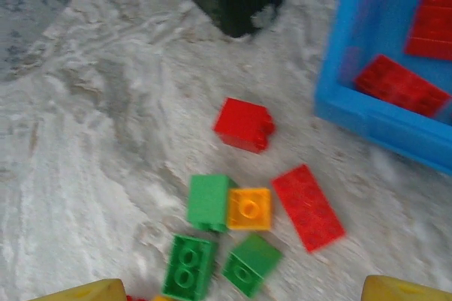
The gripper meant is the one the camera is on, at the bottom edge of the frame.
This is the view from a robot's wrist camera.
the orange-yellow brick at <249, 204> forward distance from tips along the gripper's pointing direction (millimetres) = 134
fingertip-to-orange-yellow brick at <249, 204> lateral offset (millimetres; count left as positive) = -6
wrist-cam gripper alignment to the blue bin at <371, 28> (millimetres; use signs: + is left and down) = (-98, -82)
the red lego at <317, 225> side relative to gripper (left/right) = right
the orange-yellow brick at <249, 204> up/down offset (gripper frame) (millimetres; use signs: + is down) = 45
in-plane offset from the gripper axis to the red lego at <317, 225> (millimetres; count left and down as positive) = (-56, 51)
